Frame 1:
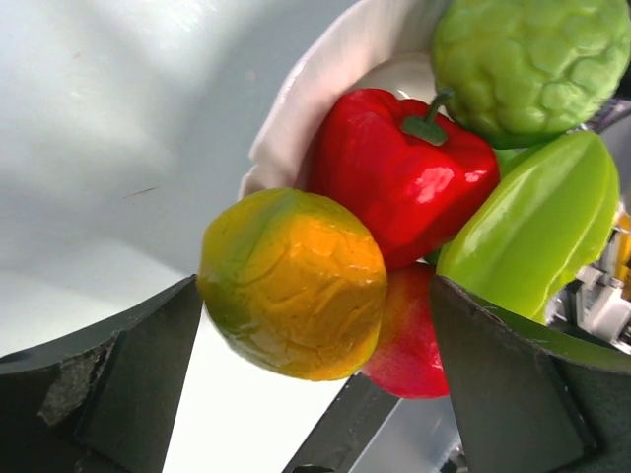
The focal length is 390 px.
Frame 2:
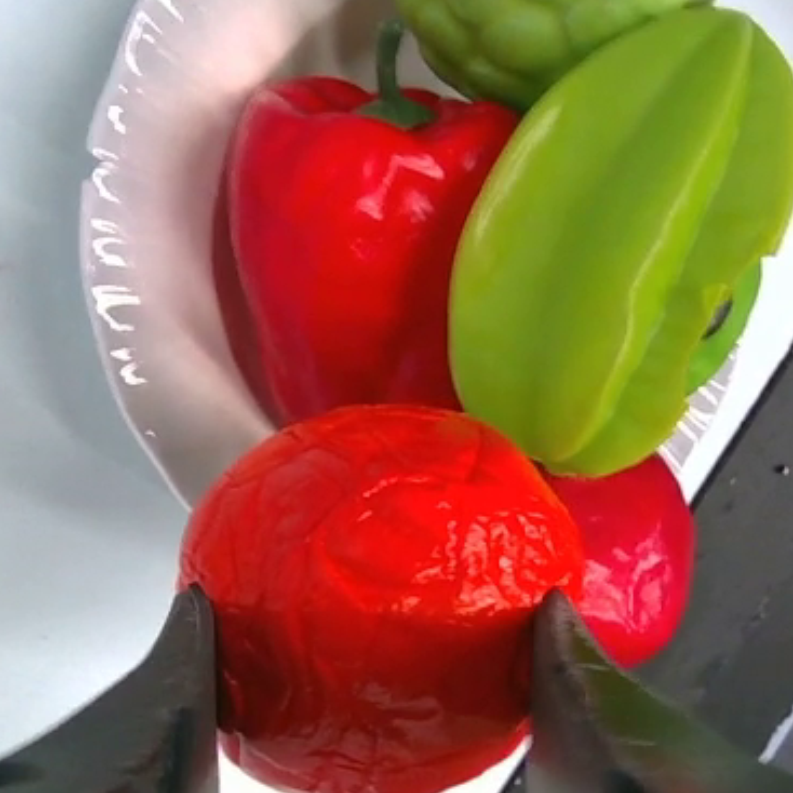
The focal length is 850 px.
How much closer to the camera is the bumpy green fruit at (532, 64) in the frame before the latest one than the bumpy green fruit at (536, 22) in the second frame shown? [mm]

31 mm

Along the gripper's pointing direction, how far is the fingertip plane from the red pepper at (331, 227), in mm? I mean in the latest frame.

75 mm

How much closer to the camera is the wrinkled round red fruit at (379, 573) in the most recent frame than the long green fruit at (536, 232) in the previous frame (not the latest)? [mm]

26 mm

